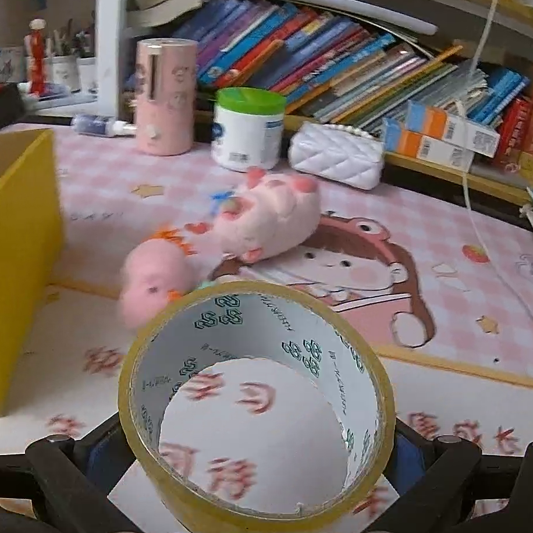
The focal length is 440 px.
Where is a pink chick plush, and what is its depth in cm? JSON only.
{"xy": [158, 274], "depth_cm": 30.5}
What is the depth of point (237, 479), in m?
0.244
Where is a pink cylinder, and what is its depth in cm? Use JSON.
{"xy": [165, 103], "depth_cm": 51.8}
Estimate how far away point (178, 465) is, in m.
0.246
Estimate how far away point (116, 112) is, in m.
0.615
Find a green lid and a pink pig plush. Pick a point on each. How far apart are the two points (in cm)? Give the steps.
Green lid: at (252, 101), depth ≈ 49.8 cm
Pink pig plush: at (274, 214), depth ≈ 37.2 cm
Offset across the image ≈ 17.9 cm
Depth offset = 49.8 - 37.2 = 12.6 cm
Distance = √(offset across the image² + depth offset²) = √(17.9² + 12.6²) = 21.9 cm
